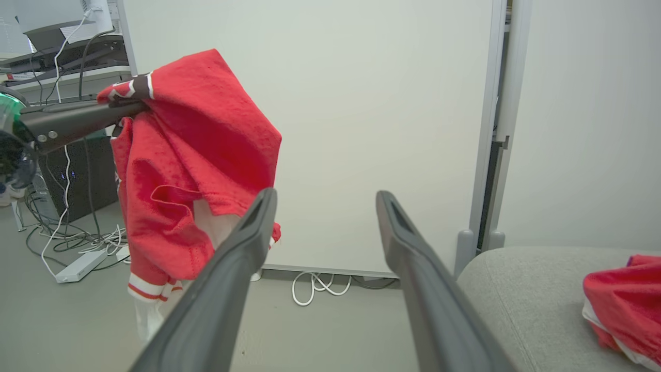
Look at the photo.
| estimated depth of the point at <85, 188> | 155.3 cm |
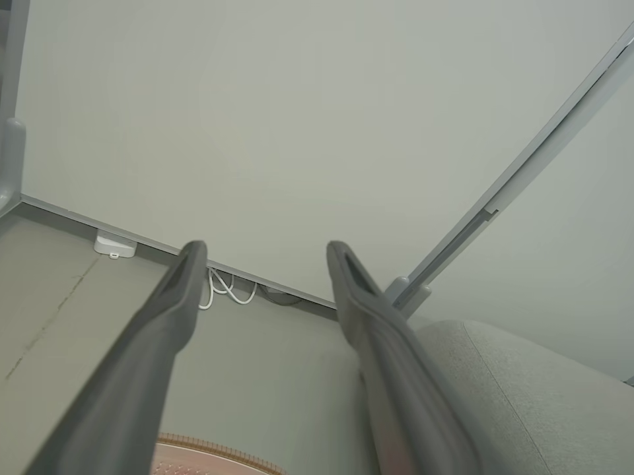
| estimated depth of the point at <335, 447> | 68.0 cm |
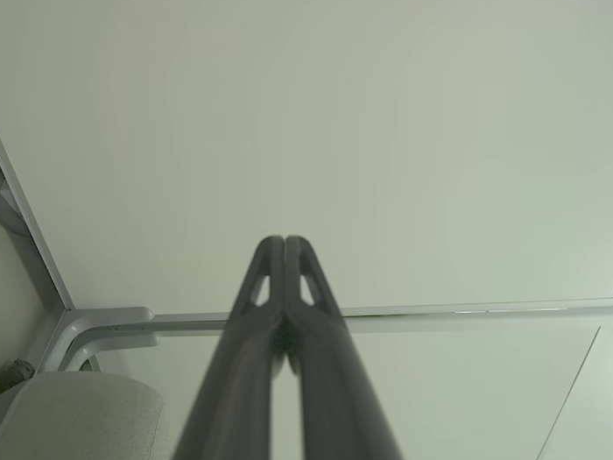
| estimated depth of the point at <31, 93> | 63.2 cm |
